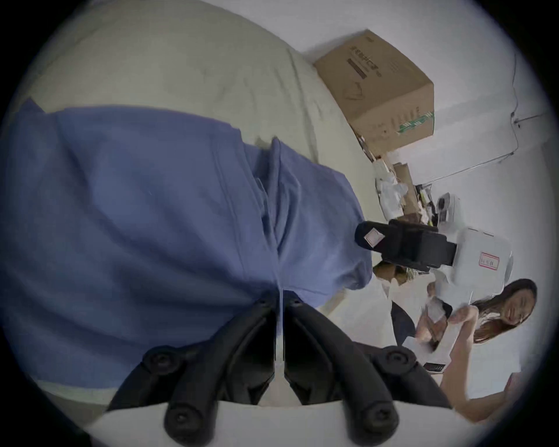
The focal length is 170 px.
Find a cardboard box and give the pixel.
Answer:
(381, 87)

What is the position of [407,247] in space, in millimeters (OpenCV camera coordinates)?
(130, 24, 136)

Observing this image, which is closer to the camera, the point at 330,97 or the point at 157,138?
the point at 157,138

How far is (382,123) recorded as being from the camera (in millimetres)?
634

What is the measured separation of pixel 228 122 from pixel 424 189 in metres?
2.713

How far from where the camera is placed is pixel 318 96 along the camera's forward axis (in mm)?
408

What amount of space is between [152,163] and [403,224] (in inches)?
9.06

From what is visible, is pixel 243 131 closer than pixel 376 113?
Yes

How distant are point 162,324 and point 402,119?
3.492ft

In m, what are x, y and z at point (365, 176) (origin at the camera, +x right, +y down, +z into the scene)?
(0.289, -0.161, 0.497)

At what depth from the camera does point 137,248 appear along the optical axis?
7.5 cm

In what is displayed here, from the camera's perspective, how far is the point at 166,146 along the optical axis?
0.091 metres

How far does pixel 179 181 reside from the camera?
0.095 meters

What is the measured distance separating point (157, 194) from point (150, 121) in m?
0.063

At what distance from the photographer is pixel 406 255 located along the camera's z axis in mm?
136

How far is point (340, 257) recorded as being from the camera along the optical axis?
17.5 cm

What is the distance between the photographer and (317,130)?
0.288 metres

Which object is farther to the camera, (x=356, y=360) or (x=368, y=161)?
(x=368, y=161)
